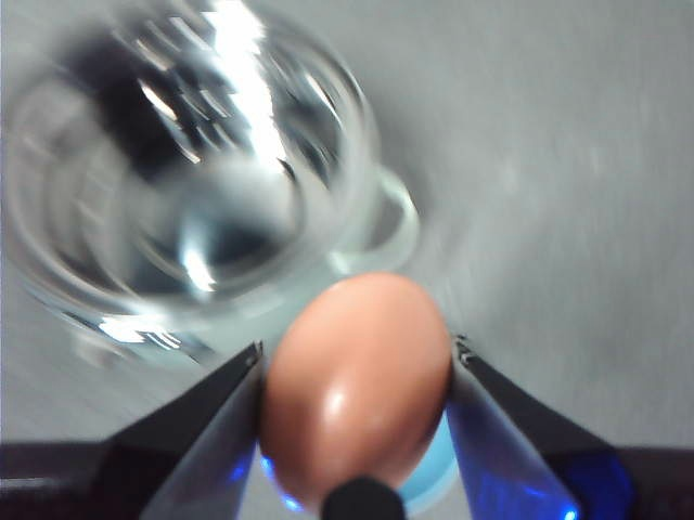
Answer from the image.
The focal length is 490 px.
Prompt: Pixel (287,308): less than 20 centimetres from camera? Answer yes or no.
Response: no

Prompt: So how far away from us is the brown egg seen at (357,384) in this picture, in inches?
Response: approx. 4.0 inches

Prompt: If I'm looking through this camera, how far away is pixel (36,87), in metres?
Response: approx. 0.315 metres

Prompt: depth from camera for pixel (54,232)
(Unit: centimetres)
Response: approx. 30.1 centimetres

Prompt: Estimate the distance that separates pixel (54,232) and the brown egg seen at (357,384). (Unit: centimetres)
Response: approx. 27.6 centimetres

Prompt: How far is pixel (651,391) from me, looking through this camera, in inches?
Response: approx. 15.6 inches

